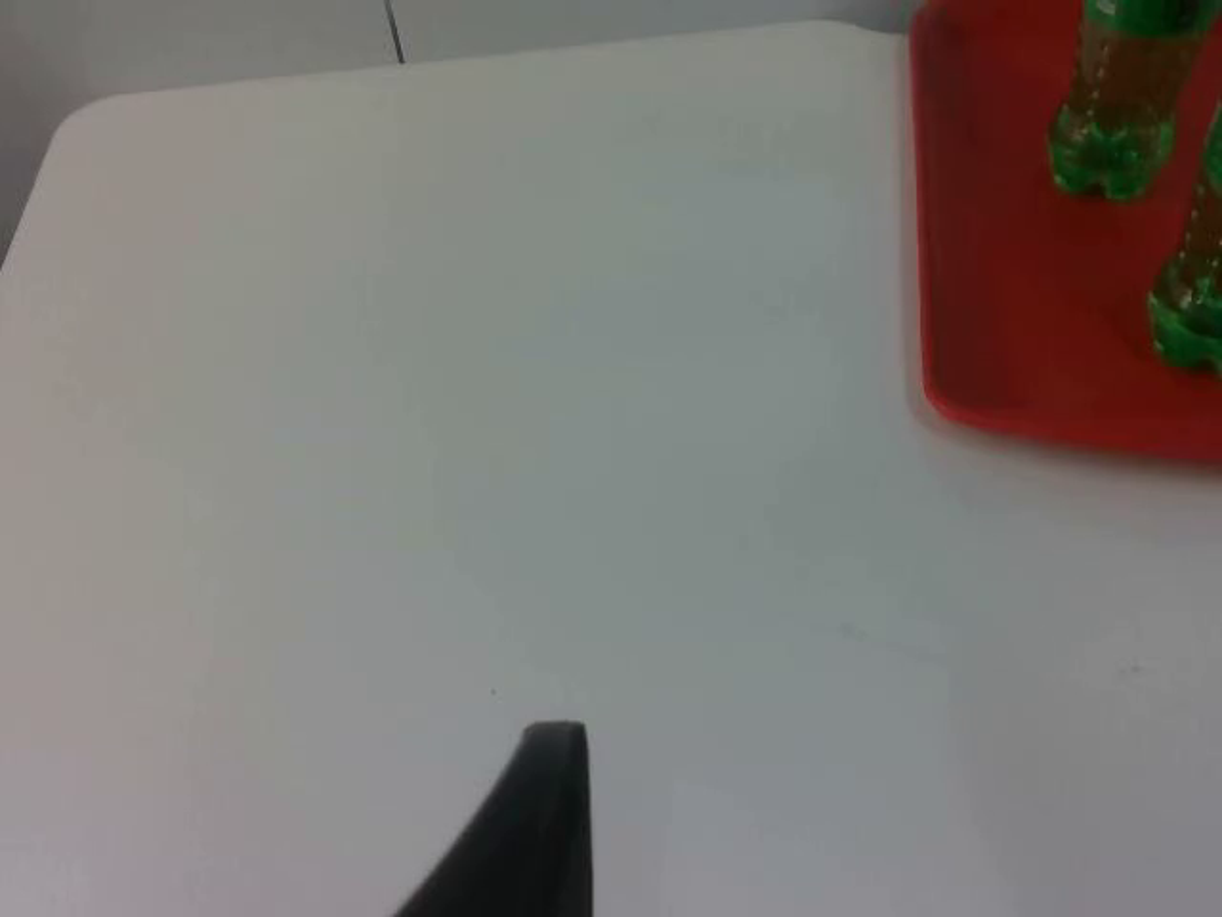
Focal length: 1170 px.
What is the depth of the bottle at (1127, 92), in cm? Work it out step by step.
Physical size ≈ 5.0 cm
Endpoints: (1074, 78), (1175, 105)
Size in the image = √((1175 - 1074)² + (105 - 78)²) = 105 px
Depth = focal length × physical size / size in the image = 1170 × 5.0 / 105 = 55.7 cm
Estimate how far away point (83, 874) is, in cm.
41.6
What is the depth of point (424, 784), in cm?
42.8
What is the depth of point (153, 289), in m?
0.617
